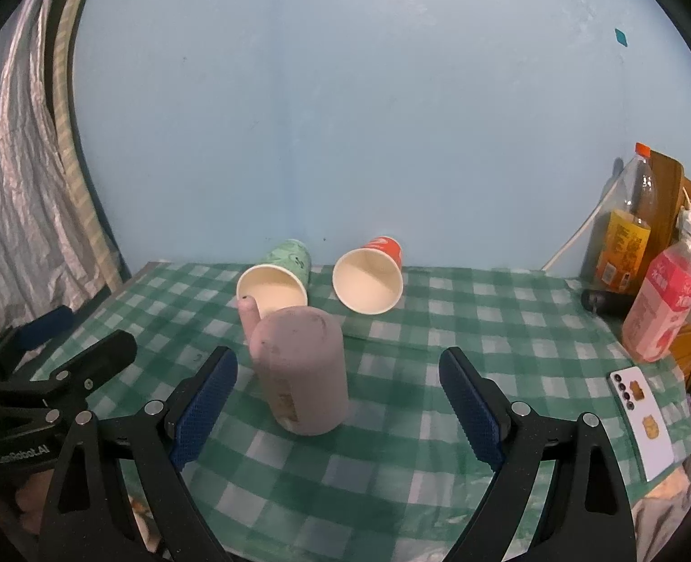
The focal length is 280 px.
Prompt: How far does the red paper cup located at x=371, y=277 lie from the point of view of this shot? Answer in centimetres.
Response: 39.6 centimetres

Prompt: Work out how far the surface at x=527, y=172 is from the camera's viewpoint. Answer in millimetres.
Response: 321 millimetres

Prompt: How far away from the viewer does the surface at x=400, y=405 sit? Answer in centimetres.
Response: 23.8 centimetres

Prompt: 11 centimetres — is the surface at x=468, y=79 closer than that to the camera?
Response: no

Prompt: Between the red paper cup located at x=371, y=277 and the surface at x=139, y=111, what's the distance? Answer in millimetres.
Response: 525 millimetres

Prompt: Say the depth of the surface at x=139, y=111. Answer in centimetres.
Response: 34.2 centimetres

